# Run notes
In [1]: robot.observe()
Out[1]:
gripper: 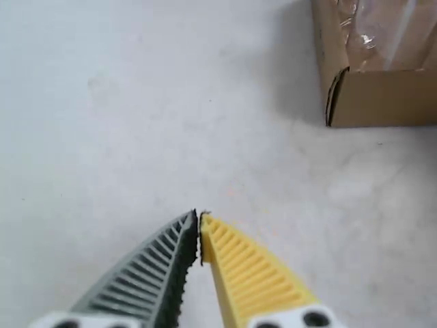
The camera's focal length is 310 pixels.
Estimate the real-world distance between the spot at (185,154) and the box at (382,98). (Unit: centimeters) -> 13.1 cm
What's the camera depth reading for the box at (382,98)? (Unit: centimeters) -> 18.2 cm
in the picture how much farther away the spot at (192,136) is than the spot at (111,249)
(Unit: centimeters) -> 3.6 cm
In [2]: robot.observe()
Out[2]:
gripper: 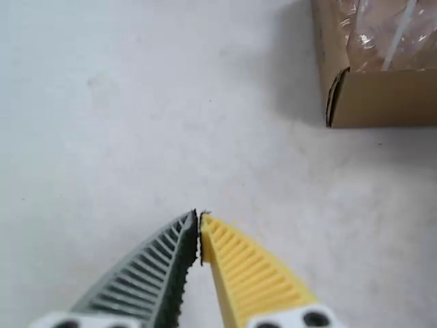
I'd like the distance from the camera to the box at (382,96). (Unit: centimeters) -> 17.9 cm
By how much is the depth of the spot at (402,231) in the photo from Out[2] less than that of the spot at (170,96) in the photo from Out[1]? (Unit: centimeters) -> 8.2 cm
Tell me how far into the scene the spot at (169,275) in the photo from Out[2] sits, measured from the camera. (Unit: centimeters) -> 9.5 cm
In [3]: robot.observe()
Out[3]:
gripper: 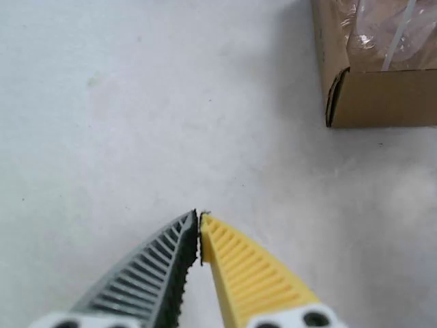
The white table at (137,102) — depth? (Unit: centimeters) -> 25.6 cm
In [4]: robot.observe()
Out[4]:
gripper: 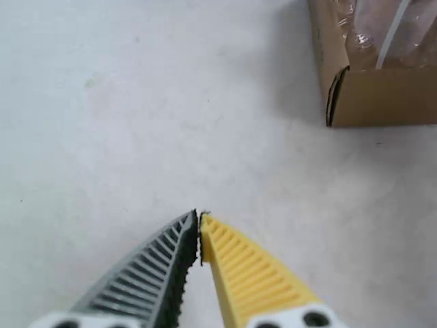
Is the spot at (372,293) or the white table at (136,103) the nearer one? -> the spot at (372,293)
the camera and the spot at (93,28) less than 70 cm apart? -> yep
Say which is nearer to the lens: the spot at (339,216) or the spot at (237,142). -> the spot at (339,216)
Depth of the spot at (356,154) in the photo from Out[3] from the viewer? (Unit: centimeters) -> 20.1 cm
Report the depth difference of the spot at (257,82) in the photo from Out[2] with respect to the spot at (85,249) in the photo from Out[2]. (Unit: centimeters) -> 5.0 cm
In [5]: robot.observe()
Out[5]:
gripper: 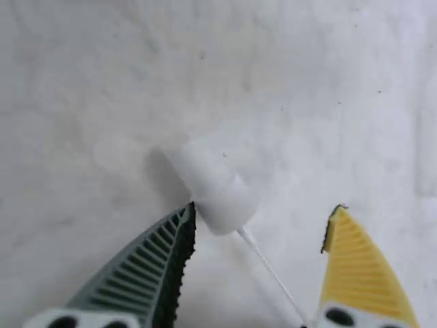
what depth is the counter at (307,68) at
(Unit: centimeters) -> 18.3 cm
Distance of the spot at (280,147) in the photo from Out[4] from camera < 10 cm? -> nope
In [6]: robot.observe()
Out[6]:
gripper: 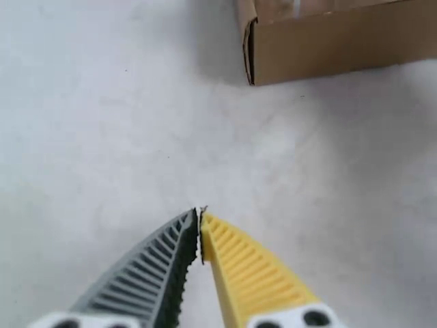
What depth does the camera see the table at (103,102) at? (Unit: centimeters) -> 22.0 cm
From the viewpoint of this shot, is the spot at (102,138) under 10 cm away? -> nope
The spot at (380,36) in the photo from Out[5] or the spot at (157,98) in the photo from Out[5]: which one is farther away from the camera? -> the spot at (380,36) in the photo from Out[5]
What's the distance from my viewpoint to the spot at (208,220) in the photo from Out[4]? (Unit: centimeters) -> 13.2 cm
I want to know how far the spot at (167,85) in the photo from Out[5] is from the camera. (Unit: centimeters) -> 14.7 cm
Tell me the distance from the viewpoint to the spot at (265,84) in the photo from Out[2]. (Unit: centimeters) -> 24.4 cm
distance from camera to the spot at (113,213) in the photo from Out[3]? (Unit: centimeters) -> 20.6 cm
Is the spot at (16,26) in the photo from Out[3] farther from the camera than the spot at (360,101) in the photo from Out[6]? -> yep
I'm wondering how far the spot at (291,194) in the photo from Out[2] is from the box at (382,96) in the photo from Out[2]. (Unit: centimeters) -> 7.8 cm
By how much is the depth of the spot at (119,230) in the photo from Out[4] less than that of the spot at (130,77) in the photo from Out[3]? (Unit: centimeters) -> 7.4 cm
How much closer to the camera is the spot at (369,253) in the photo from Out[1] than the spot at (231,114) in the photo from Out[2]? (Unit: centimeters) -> 6.6 cm
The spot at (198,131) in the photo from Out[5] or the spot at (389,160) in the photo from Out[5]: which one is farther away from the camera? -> the spot at (389,160) in the photo from Out[5]
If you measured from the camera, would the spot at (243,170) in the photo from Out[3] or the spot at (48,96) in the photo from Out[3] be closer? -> the spot at (243,170) in the photo from Out[3]
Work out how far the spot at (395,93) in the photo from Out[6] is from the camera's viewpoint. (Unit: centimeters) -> 19.7 cm
